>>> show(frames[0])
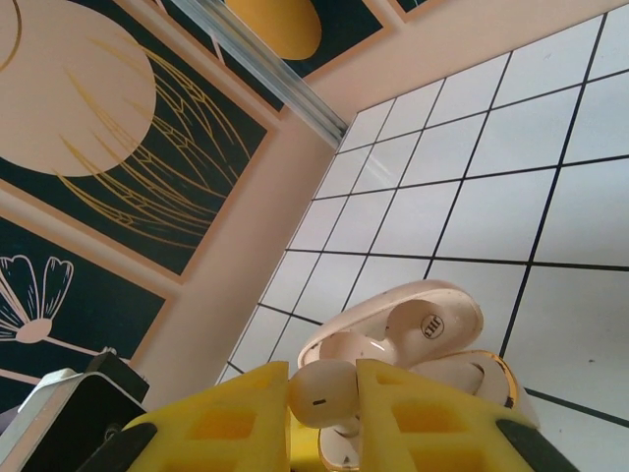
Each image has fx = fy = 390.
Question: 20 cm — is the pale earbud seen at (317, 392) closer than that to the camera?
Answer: Yes

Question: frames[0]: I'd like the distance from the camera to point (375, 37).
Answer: 56.6 cm

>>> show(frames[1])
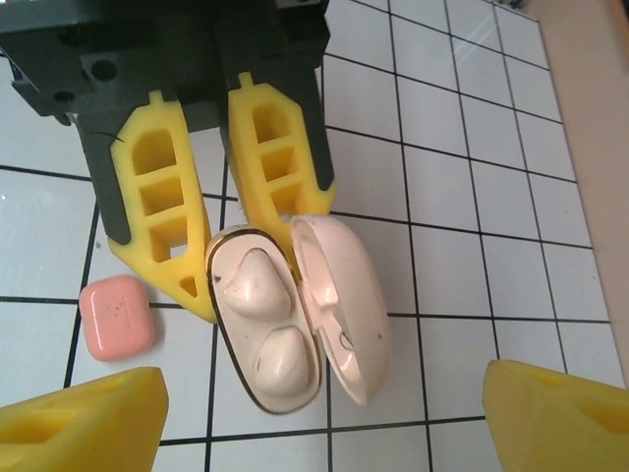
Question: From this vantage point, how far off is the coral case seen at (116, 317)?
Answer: 27.7 cm

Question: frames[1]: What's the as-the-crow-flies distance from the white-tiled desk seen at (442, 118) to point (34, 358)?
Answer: 48.6 cm

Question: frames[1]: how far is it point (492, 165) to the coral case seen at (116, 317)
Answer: 46.3 cm

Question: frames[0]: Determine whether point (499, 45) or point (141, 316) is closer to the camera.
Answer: Point (499, 45)

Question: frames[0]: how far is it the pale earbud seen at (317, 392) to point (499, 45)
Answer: 54.8 cm

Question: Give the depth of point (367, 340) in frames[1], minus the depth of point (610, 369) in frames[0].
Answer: -14.9 cm

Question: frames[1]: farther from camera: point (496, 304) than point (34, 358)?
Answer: Yes

